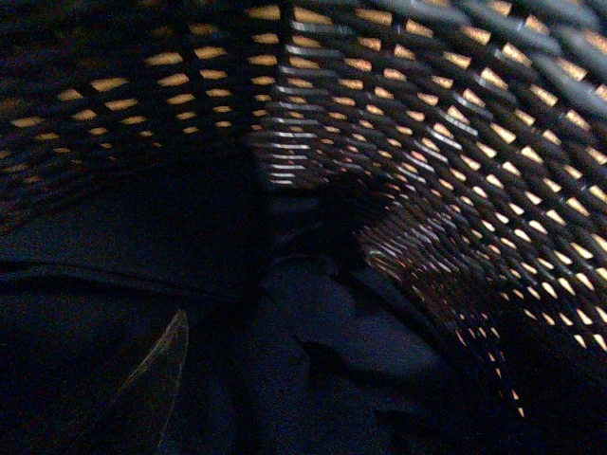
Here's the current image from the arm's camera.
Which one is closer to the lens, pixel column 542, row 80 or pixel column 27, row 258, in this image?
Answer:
Pixel column 542, row 80
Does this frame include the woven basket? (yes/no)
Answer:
Yes
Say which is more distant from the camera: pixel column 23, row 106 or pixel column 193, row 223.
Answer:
Pixel column 193, row 223
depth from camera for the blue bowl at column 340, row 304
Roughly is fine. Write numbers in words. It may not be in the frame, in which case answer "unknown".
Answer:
unknown
